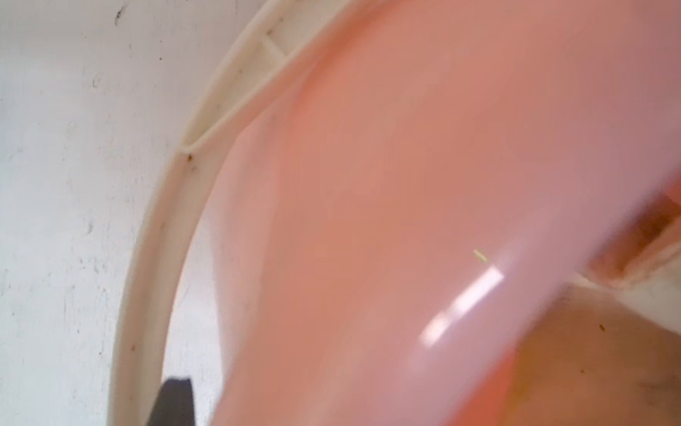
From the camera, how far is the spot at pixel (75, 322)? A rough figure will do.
about 25 cm
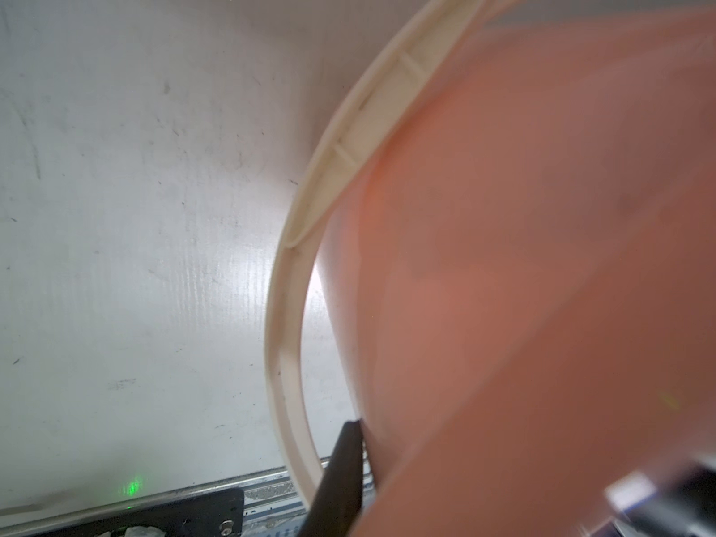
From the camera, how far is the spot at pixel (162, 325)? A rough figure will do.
about 23 cm
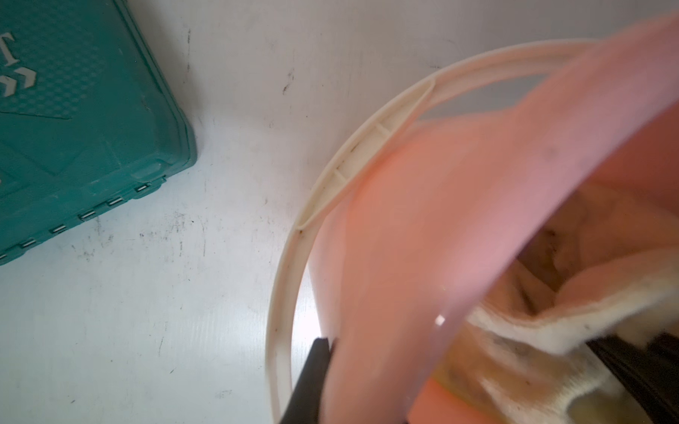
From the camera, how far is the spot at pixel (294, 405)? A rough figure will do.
about 7 cm
